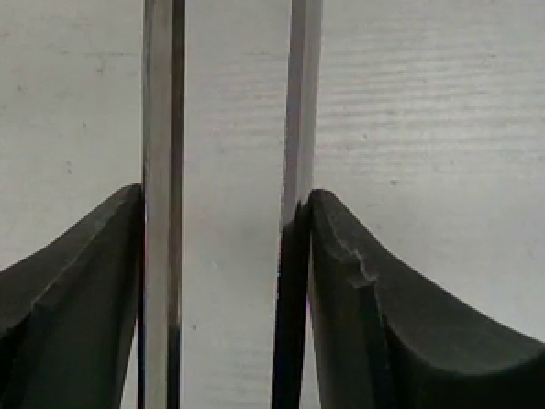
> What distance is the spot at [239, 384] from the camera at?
Maybe 0.250 metres.
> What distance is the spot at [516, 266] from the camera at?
Maybe 0.236 metres.
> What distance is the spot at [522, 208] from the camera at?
Maybe 0.236 metres.
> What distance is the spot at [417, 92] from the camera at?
Maybe 0.238 metres.
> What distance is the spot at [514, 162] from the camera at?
Maybe 0.235 metres.
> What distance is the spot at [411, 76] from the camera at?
Maybe 0.239 metres.
